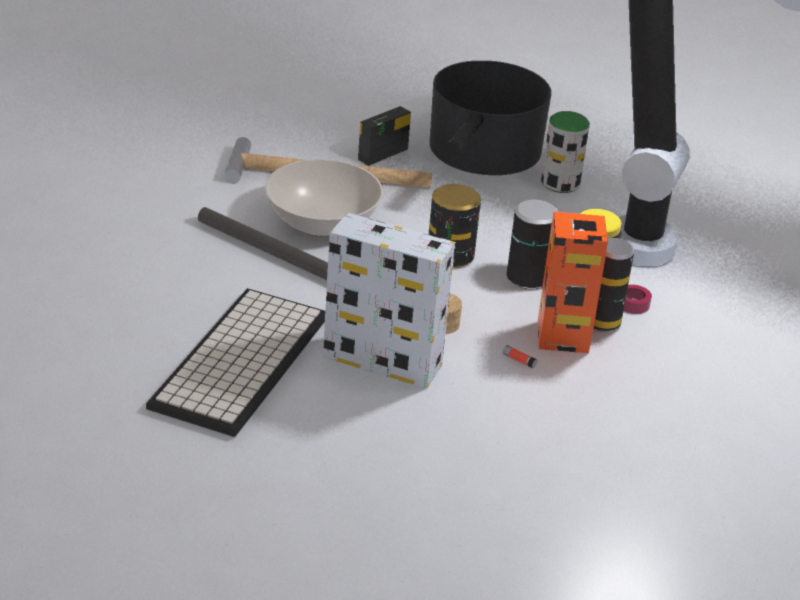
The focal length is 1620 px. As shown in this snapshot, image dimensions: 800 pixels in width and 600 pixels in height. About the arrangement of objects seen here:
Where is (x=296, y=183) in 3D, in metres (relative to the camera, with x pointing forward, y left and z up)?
(2.573, 0.165, 0.186)

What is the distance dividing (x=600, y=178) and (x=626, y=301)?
0.390 m

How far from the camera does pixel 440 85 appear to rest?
276.3 cm

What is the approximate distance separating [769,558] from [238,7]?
5.498 feet

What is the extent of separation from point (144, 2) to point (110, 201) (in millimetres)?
747

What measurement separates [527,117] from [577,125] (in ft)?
0.299

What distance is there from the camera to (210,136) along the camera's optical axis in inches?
107.86

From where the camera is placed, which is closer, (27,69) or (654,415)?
(654,415)

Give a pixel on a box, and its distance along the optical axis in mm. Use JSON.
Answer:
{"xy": [387, 299], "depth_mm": 2153}

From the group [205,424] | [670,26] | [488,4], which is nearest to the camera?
[205,424]

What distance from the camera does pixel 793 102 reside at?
300.2 centimetres

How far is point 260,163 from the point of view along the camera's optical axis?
2.641 meters

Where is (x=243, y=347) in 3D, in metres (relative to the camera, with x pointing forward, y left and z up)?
(2.226, 0.216, -0.065)

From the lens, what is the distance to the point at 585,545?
1.972m

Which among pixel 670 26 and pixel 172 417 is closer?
pixel 172 417

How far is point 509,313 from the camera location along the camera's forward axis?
7.775ft

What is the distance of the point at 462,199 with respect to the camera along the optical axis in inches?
95.01

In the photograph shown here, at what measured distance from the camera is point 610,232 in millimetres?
2350
